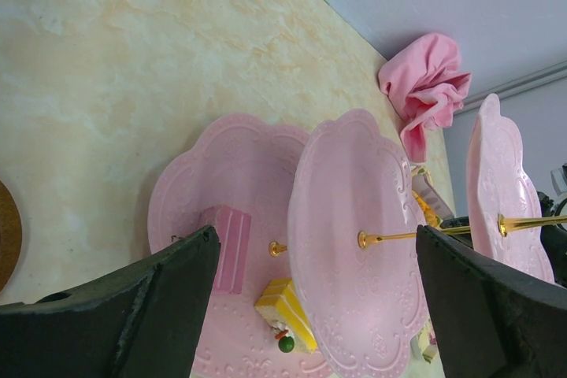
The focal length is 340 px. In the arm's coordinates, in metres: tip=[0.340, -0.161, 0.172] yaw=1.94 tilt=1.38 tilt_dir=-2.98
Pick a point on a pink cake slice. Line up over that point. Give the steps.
Pink cake slice: at (231, 220)
Going straight down, the gripper lands at: (157, 274)
Gap right in the image ≈ 0.037 m
Gap up in the image ≈ 0.044 m
Image right, in the arm's axes = (cos(yaw), sin(yaw)) = (cos(1.94), sin(1.94)) = (-0.361, 0.933)
Image up, in the arm's axes = (-sin(yaw), cos(yaw)) = (-0.933, -0.361)
Move = gap right × image right + gap up × image up = 0.037 × (-0.361, 0.933) + 0.044 × (-0.933, -0.361) = (-0.054, 0.019) m
Goal = tip + move = (0.340, -0.161) + (-0.054, 0.019) = (0.286, -0.142) m
Distance to move = √((-0.054)² + 0.019²) = 0.057 m
Already lined up (within 0.02 m)? 0.057 ≥ 0.02, so no
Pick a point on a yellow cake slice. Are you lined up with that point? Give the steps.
Yellow cake slice: at (277, 305)
Going straight down, the gripper lands at: (157, 274)
Gap right in the image ≈ 0.095 m
Gap up in the image ≈ -0.015 m
Image right, in the arm's axes = (cos(yaw), sin(yaw)) = (cos(1.94), sin(1.94)) = (-0.361, 0.933)
Image up, in the arm's axes = (-sin(yaw), cos(yaw)) = (-0.933, -0.361)
Move = gap right × image right + gap up × image up = 0.095 × (-0.361, 0.933) + (-0.015) × (-0.933, -0.361) = (-0.020, 0.094) m
Goal = tip + move = (0.340, -0.161) + (-0.020, 0.094) = (0.320, -0.067) m
Distance to move = √((-0.020)² + 0.094²) = 0.096 m
Lined up (within 0.02 m)? 0.096 ≥ 0.02, so no
